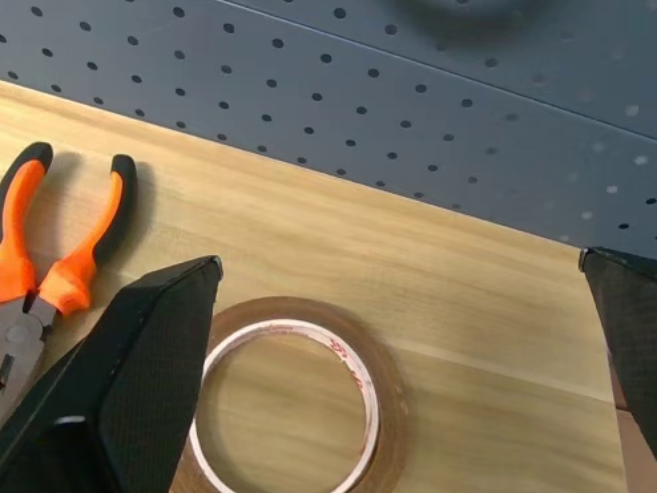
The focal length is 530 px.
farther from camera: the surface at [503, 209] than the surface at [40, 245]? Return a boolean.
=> True
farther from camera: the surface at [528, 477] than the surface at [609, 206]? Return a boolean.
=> False
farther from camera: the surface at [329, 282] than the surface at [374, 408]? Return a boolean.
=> True
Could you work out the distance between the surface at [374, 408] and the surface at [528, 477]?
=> Roughly 0.079m.
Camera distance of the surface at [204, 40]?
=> Somewhere near 0.251m.
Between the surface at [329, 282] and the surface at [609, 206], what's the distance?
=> About 0.166m.
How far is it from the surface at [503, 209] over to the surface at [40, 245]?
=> The distance is about 0.245m.
